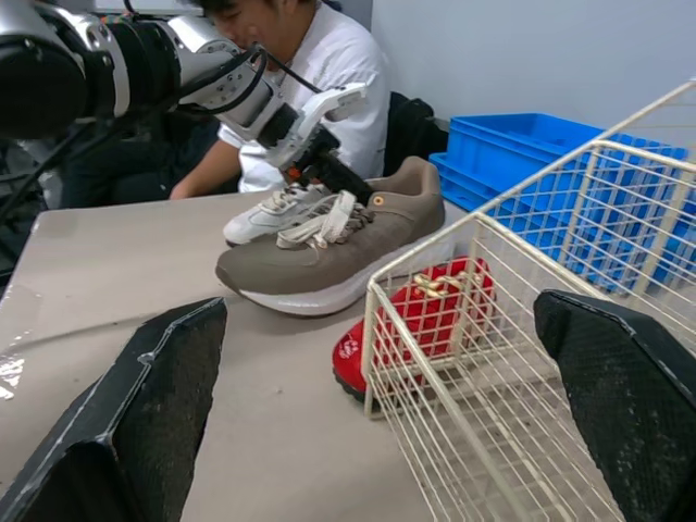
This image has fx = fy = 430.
camera to the seated person at (315, 54) distance pls
Report lengths in m. Return JSON. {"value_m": 0.835}
How far back from the lens is the spot at (326, 320) (m)? Return JSON. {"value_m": 0.388}
If I'm looking through this camera, how far away is the spot at (433, 109) (m)? Return JSON. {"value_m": 1.020}
Tell me if the spot at (340, 405) is beyond 0.6 m from the camera. Return JSON. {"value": false}
Does the camera see the spot at (156, 331) at a greater distance than the spot at (317, 166)? Return JSON. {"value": false}
What's the z-distance of the spot at (226, 111) from the camera (m)? Return JSON. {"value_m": 0.354}
Checking: how far is the spot at (23, 337) from my camera right now (m)? Return JSON. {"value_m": 0.346}
